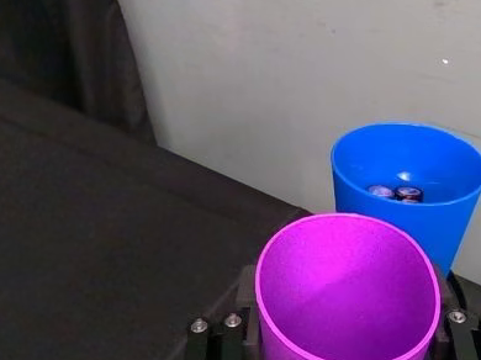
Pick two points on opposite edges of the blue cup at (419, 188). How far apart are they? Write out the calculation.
True span ~ 6.2 cm
Endpoints: (335, 147), (470, 214)
Span in pixels = sqrt((470 - 335)**2 + (214 - 147)**2) = 151 px
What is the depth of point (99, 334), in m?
0.331
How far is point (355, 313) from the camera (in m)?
0.167
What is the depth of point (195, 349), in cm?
13.0
